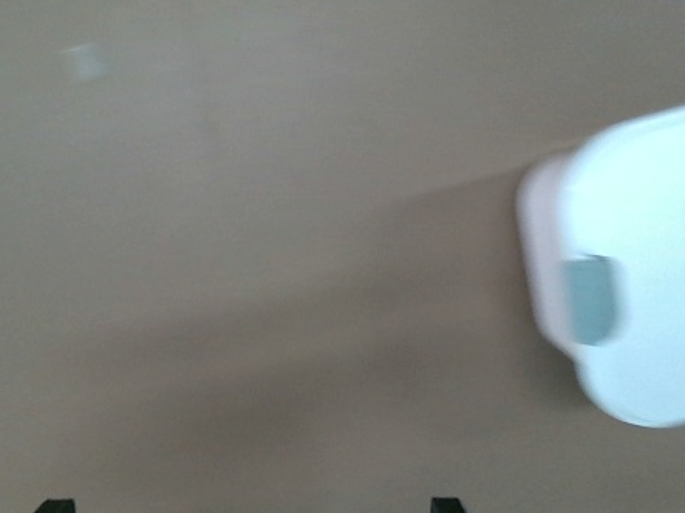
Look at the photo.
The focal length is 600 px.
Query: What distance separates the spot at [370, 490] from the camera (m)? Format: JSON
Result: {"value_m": 0.616}
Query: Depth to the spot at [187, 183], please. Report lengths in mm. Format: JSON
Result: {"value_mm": 542}
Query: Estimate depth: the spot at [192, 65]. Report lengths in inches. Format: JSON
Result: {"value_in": 20.8}
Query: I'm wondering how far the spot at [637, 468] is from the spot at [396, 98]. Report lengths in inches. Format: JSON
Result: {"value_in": 18.5}
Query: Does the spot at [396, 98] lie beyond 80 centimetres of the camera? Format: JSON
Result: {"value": false}
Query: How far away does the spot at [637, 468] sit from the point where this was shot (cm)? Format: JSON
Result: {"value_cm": 65.8}
